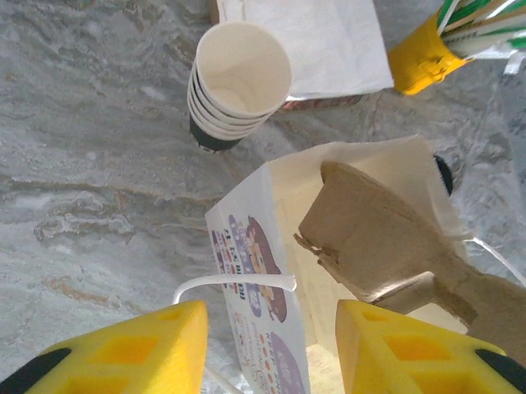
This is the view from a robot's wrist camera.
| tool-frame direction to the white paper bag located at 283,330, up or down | down |
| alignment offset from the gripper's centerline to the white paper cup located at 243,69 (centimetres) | 3.0 left, then 4.7 up |
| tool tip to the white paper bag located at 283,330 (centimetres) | 11.7 |
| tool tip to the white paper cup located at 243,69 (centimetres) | 30.4 |
